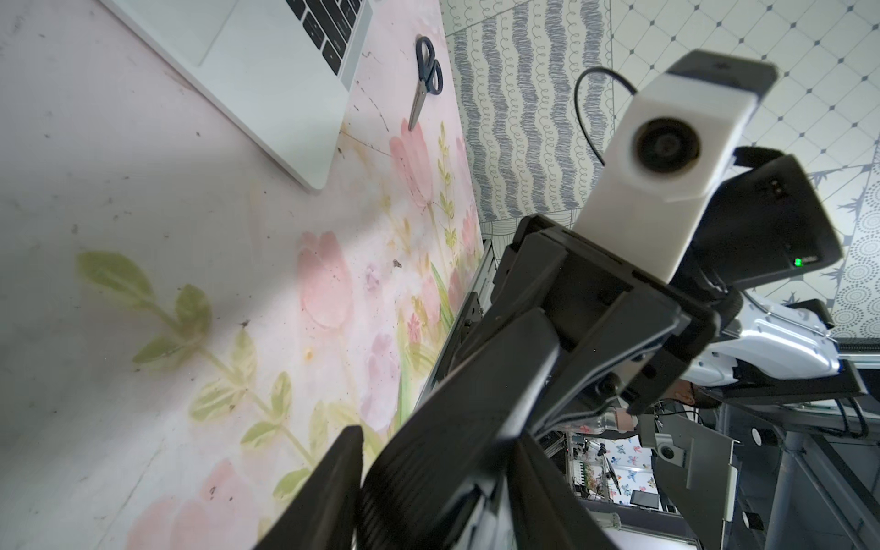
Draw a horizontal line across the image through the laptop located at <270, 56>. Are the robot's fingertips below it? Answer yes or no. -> yes
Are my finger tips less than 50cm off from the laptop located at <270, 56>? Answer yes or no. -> yes
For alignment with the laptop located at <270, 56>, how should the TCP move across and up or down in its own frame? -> 9.7cm to the left and 11.0cm up
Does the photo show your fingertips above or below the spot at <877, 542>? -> above
